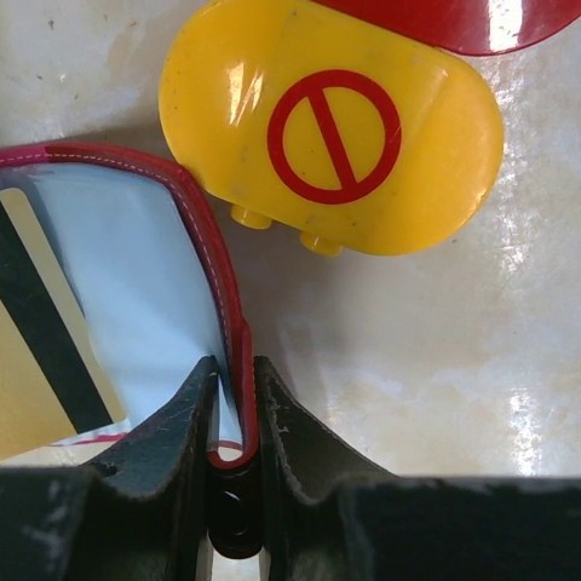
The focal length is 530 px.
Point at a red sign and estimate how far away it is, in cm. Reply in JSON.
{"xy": [309, 87], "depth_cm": 9.1}
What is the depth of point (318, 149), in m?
0.095
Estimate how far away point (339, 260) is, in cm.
14.0
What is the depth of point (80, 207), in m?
0.140
